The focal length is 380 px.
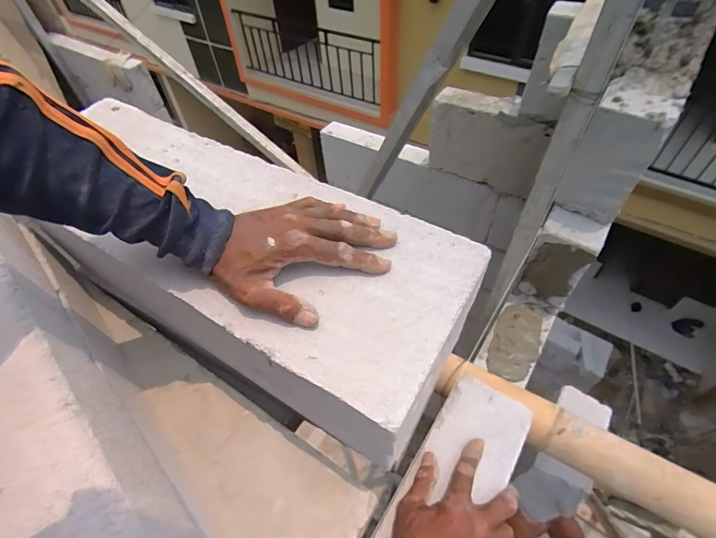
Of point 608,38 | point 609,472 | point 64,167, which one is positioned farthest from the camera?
point 609,472

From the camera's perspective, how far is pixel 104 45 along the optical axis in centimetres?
181.3

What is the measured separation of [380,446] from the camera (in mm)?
352

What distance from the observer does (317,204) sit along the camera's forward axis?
38.5 cm

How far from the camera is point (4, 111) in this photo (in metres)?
0.24

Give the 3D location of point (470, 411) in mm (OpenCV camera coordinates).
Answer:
(143, 180, 485)

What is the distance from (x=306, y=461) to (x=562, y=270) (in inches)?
22.59

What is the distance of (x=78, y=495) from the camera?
26.1cm

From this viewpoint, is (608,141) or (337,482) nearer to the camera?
(337,482)

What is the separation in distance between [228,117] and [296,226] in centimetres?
114.4

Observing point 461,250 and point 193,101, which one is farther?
point 193,101

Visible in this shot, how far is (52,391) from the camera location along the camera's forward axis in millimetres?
304

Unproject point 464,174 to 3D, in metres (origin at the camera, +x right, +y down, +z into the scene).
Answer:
(0.299, -0.267, 1.080)

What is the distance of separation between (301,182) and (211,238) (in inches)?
5.55

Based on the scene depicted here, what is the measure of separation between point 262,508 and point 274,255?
0.29 metres

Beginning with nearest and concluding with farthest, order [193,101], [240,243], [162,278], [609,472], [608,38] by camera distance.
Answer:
[240,243], [162,278], [608,38], [609,472], [193,101]

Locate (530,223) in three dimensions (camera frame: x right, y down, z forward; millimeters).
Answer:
(296, -78, 660)

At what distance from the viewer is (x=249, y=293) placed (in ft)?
1.04

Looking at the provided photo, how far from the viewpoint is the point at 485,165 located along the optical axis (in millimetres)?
1016

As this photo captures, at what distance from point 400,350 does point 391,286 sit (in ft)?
0.21

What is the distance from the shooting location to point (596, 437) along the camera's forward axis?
0.58 m

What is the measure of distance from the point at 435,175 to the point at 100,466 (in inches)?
41.51

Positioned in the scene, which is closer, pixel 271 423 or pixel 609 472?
pixel 271 423
